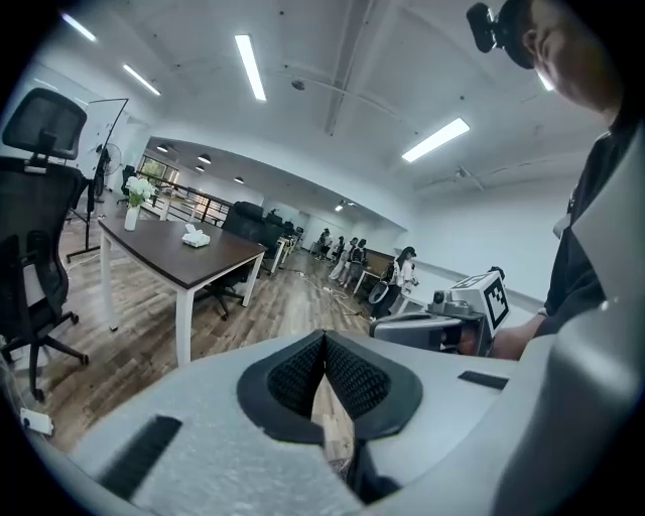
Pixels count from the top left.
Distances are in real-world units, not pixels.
The Euclidean distance from the point at [223, 275] to the point at [229, 131] measures 3.72 m.
The point at [345, 284] lies at a distance from the point at [286, 158] of about 3.59 m.
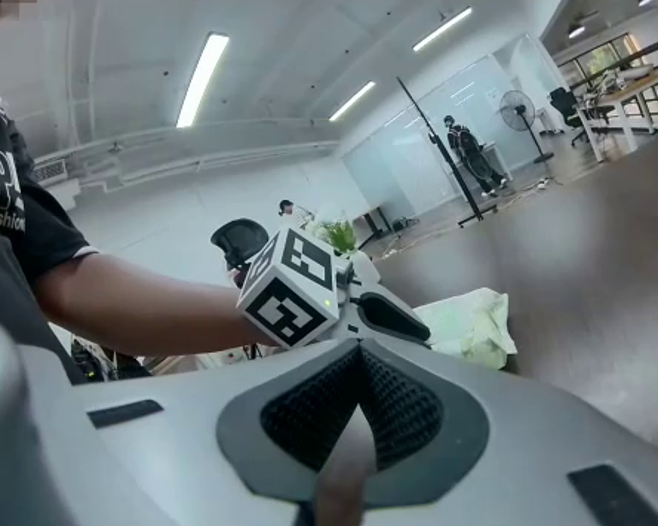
The Euclidean distance from the point at [249, 58] to the point at [271, 105] measures 1.40 m.
The point at [224, 162] lies at a distance from the point at [292, 381] of about 4.06 m.
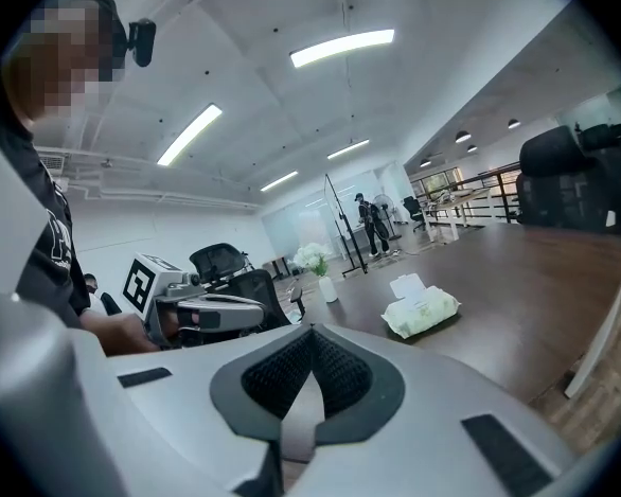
The Euclidean distance from the point at [439, 217] to the point at [407, 249] measures 2.12 m.
The point at [285, 160] lies at a distance from the point at [320, 225] of about 2.37 m.
